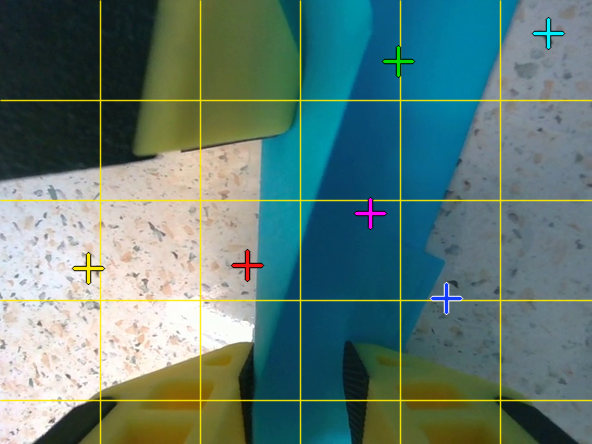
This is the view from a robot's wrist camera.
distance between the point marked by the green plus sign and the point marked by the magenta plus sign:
3 cm.
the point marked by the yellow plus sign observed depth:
12 cm.
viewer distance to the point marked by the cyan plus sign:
8 cm.
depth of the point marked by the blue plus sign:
9 cm.
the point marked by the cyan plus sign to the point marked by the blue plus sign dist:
6 cm.
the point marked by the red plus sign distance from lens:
10 cm.
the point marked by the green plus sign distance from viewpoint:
8 cm.
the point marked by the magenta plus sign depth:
8 cm.
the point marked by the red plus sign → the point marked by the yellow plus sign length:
6 cm.
